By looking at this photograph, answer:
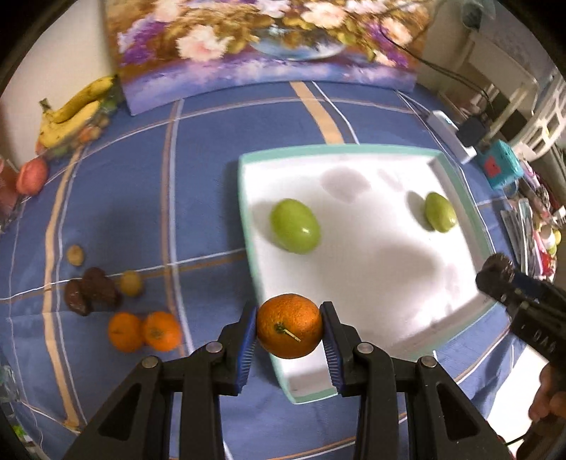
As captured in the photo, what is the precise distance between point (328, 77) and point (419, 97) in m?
0.254

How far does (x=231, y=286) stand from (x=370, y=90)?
1.432 feet

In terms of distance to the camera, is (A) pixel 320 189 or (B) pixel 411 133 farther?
(B) pixel 411 133

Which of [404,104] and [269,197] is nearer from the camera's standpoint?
[269,197]

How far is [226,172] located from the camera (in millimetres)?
228

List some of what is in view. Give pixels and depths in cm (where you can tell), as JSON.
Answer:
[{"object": "white tray", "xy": [455, 176], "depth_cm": 23.3}, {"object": "flower painting", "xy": [265, 45]}]

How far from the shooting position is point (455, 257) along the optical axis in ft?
0.720

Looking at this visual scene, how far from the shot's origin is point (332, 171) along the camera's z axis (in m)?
0.240

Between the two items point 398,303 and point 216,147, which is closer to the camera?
point 398,303

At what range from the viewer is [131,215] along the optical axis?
0.669 feet

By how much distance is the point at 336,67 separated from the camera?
292mm

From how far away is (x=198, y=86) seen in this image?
0.271 m

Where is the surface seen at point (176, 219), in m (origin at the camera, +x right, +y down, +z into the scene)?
(-0.117, -0.032, 0.208)

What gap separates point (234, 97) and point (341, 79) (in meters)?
0.212

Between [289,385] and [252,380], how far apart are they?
0.033m

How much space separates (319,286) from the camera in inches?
7.71

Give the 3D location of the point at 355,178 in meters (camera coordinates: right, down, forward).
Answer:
(0.083, -0.085, 0.240)

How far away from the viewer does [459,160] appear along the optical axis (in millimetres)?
291
